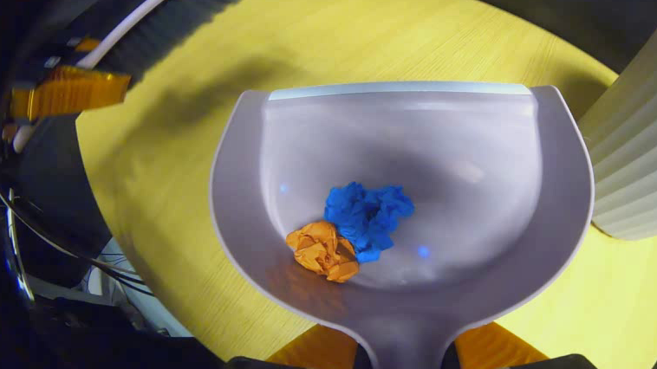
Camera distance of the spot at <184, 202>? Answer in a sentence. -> It's roughly 0.24 m from the lens.
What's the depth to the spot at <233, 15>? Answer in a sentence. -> It's roughly 0.38 m from the lens.
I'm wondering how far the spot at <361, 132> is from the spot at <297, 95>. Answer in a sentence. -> It comes to 0.05 m.
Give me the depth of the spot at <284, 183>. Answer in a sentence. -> It's about 0.17 m away.
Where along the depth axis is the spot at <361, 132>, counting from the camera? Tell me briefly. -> 0.16 m, roughly.
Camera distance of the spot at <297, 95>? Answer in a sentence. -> The camera is 0.17 m from the spot at <297, 95>.
